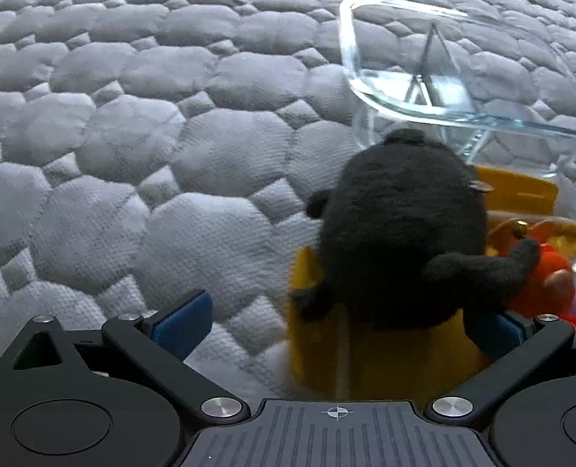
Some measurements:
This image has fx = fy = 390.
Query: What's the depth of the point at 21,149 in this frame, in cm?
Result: 22.2 centimeters.
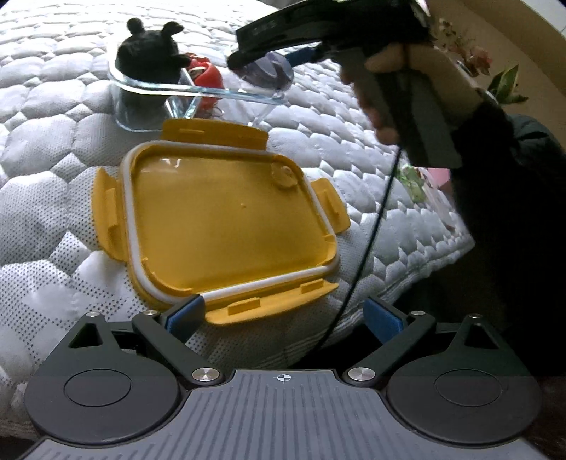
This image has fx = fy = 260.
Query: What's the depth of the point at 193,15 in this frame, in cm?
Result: 42.9 centimeters.
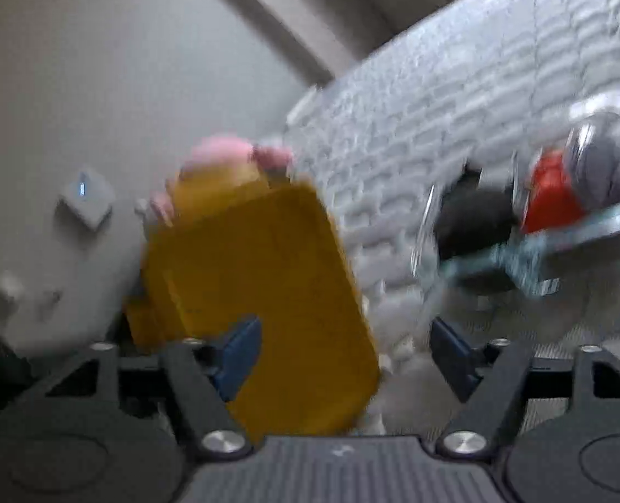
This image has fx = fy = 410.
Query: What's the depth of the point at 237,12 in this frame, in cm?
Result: 155.9 centimeters.
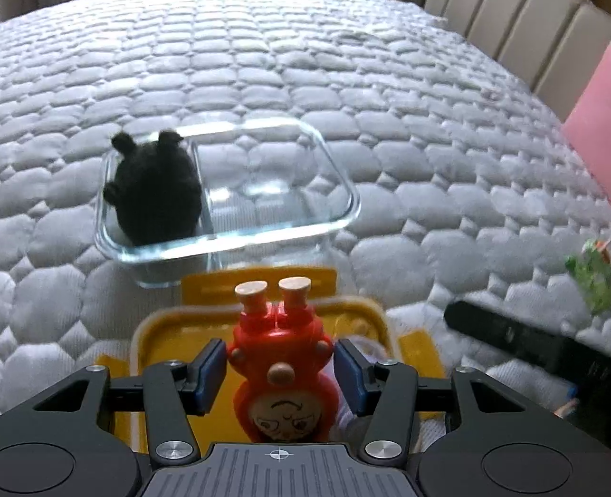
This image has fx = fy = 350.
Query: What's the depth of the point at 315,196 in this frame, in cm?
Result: 33.9 centimeters.
